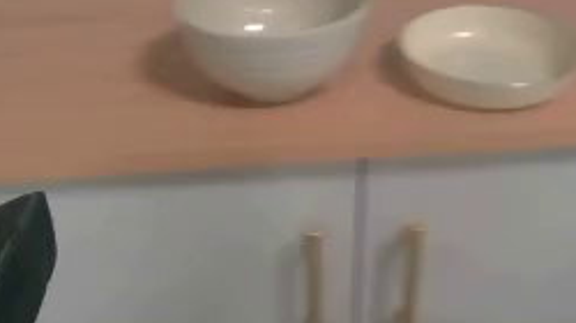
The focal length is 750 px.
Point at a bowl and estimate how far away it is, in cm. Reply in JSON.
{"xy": [268, 12], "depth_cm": 61.1}
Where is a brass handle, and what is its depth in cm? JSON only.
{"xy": [415, 227], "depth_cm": 58.3}
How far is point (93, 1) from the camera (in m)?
0.732
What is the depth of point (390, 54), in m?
0.621
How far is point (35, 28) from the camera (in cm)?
67.4
